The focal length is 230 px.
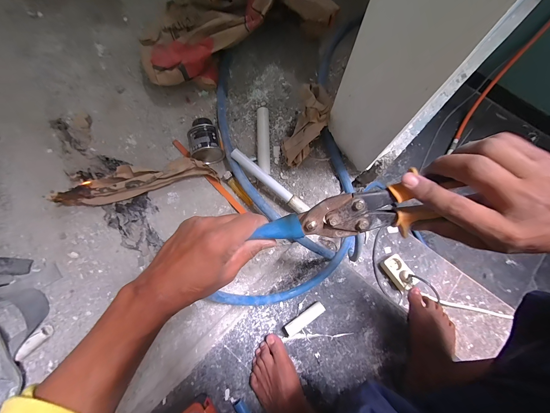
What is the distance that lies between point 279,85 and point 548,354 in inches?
23.97

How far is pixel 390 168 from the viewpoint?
109.0 centimetres

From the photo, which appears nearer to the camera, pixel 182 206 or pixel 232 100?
pixel 182 206

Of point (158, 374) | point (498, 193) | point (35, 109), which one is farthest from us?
point (35, 109)

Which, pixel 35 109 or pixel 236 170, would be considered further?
pixel 35 109

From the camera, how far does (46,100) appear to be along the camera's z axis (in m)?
0.534

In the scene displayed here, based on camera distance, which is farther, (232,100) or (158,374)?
(232,100)

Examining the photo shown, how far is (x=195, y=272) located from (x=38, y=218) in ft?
1.481

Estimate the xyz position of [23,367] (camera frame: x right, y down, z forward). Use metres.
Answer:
(-0.416, 0.265, 0.384)

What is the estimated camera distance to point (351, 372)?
1.723ft

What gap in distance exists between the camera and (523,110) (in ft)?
3.724

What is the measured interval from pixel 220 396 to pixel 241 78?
71.5 centimetres

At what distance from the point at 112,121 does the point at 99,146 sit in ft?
0.211

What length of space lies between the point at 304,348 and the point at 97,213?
1.737 ft

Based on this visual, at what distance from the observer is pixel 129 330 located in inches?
8.05

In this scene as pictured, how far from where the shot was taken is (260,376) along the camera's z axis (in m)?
0.497

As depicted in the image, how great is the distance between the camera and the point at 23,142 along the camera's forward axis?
50.1cm

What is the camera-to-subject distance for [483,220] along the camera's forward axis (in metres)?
0.194

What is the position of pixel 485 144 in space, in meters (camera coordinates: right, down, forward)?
(0.174, -0.051, 0.193)

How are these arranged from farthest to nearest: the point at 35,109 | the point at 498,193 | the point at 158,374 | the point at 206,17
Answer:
the point at 35,109 → the point at 206,17 → the point at 158,374 → the point at 498,193

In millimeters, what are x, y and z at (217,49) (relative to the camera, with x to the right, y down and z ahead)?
(-117, -317, 468)

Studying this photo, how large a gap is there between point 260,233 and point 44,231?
474mm

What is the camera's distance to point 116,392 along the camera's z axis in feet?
0.654
